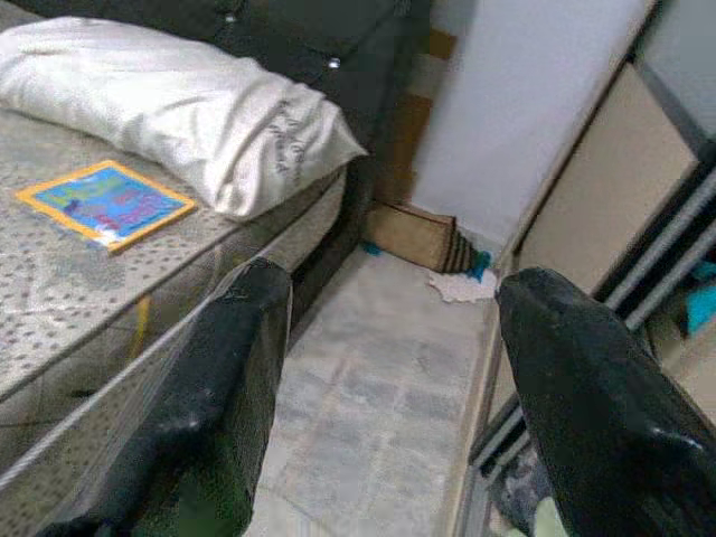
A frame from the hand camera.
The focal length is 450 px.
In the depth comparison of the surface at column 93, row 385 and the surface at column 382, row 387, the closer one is the surface at column 93, row 385.
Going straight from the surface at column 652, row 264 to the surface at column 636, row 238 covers 4 centimetres.
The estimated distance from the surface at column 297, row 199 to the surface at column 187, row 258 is 32 centimetres.
